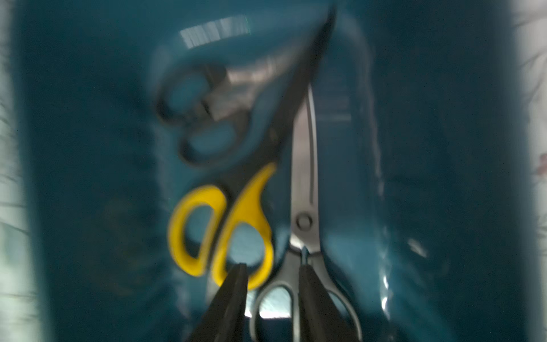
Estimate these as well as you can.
* **estimated 3D distance, the spot at (253, 22) to the spot at (365, 234):** 144 millimeters
* **estimated 3D distance, the spot at (193, 160) to the spot at (204, 117):** 28 millimeters
* **estimated 3D distance, the spot at (319, 13) to the spot at (293, 302):** 172 millimeters
* **the spot at (253, 22) distance from lens:** 120 millimeters
* **estimated depth of the spot at (293, 302):** 127 millimeters
* **the spot at (319, 13) distance from viewpoint:** 117 millimeters
* **depth reading for the spot at (348, 294):** 124 millimeters
* **the spot at (193, 160) distance from lens:** 130 millimeters
